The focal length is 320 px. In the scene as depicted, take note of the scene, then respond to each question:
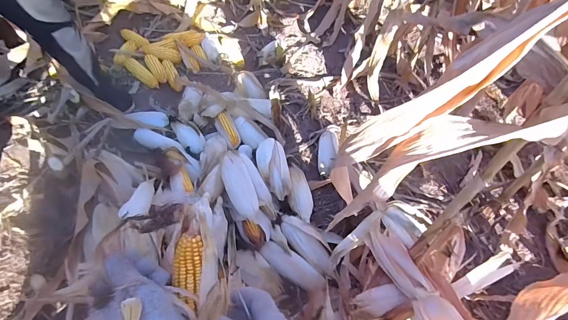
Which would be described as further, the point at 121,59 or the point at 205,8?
the point at 205,8

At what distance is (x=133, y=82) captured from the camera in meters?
1.256

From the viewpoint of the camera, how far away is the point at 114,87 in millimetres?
1220

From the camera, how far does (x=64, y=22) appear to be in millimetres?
900

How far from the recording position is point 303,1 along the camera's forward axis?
1.894 metres

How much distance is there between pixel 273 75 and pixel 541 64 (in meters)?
1.076

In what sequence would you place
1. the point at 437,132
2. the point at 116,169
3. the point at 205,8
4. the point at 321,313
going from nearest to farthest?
the point at 437,132
the point at 321,313
the point at 116,169
the point at 205,8

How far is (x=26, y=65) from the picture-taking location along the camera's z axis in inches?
47.33

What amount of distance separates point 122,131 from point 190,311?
0.890m

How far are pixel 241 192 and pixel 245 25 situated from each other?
1.046 m

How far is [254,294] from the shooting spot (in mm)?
427

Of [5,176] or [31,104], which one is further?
[31,104]

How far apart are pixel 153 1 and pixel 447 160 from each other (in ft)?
4.918

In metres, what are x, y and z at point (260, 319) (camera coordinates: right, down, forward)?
(-0.029, 0.196, 0.398)

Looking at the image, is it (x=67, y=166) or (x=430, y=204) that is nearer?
(x=67, y=166)

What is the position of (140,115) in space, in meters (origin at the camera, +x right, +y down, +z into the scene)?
(-0.494, -0.152, 1.112)

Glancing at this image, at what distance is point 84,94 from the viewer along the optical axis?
1082 millimetres

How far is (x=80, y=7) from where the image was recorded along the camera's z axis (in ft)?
5.056

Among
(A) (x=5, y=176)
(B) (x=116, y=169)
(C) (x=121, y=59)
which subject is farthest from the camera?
(C) (x=121, y=59)

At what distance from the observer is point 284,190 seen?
0.927m

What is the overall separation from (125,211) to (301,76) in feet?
3.075

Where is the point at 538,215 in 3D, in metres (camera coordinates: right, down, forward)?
(0.825, 0.179, 1.050)

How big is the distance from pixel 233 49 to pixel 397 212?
1032 millimetres
